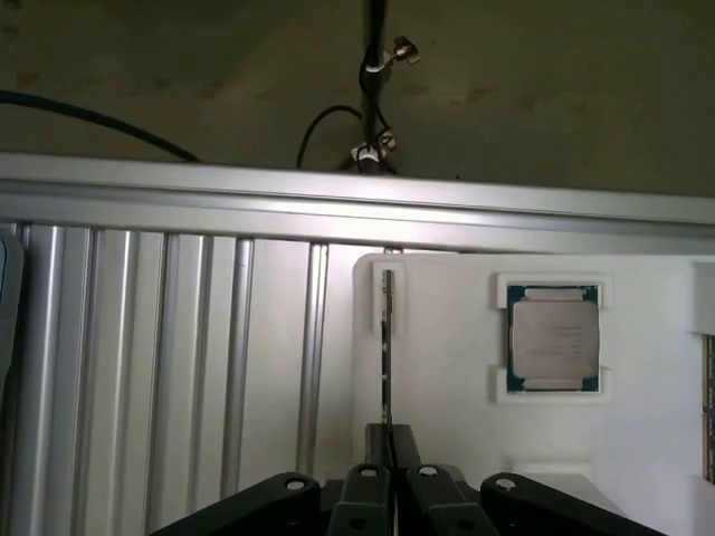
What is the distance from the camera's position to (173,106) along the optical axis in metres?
1.11

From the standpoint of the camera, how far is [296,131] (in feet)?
3.62

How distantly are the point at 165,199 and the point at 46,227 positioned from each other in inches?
2.62

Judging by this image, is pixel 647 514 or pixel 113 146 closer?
pixel 647 514

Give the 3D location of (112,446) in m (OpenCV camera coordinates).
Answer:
(-0.131, 0.093, 0.233)

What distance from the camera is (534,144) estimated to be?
110.5 centimetres

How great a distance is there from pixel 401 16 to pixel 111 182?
110.7 centimetres

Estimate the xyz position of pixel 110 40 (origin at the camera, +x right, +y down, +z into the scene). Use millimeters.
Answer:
(-636, -600, 1121)

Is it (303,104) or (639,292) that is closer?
(639,292)

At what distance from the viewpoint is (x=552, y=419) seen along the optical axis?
22.5 centimetres

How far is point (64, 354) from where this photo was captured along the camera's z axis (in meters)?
0.23

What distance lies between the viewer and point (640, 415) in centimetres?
22.5

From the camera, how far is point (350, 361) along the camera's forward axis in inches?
9.20

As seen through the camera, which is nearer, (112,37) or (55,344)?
(55,344)

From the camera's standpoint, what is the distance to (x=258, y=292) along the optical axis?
0.24 meters

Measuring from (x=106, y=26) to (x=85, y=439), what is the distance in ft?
4.11

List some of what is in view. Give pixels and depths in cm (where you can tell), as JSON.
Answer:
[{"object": "ram", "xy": [385, 336]}, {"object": "white holder", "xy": [448, 379], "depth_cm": 22.7}, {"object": "ribbed aluminium table", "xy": [168, 357], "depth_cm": 23.6}]

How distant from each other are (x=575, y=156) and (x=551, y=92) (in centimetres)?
17.9
